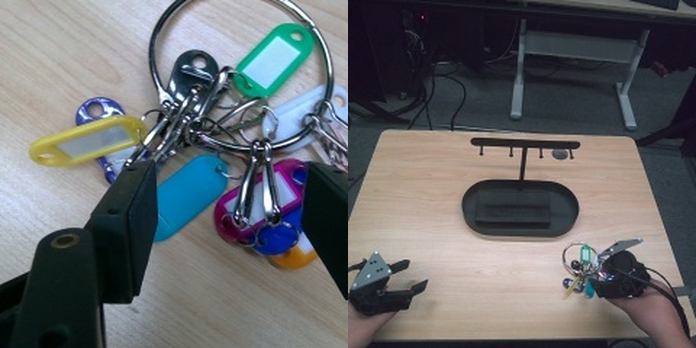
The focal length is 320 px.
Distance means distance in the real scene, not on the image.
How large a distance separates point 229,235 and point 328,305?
0.182 ft

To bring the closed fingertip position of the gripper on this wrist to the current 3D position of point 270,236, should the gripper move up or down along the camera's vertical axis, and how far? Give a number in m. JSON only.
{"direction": "down", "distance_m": 0.020}

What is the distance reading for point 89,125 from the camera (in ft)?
0.395

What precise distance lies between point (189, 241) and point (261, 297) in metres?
0.041

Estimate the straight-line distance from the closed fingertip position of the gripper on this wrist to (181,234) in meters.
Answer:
0.040

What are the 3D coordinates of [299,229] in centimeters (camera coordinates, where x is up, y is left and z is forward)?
(-2.4, -5.3, 12.9)

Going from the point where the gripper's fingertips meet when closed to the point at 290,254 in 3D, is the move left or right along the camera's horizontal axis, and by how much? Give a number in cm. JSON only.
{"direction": "right", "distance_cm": 3.1}

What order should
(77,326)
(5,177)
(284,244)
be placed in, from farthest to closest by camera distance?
(5,177), (284,244), (77,326)

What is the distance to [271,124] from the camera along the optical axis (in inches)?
5.39

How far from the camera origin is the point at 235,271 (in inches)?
5.48

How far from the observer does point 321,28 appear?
151 mm

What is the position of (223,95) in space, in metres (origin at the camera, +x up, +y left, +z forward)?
(0.036, -0.023, 0.143)

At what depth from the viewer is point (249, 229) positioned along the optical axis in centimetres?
13.2

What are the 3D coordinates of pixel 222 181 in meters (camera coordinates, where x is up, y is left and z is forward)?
(-0.004, -0.022, 0.139)

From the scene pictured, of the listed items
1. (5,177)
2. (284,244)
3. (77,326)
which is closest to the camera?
(77,326)

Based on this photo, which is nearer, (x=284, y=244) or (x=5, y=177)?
(x=284, y=244)

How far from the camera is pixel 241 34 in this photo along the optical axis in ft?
0.498

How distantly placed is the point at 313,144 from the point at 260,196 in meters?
0.037

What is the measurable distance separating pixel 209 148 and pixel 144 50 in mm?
59

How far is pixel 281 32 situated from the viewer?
14.7cm

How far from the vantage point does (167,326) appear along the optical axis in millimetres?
138

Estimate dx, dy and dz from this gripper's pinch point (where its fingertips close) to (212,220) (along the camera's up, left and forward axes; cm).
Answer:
(-1.5, 0.2, 3.1)

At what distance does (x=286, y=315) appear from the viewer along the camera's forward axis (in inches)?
5.35

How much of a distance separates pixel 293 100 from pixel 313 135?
0.019m

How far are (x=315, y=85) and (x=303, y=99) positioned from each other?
13mm

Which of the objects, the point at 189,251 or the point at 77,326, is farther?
the point at 189,251
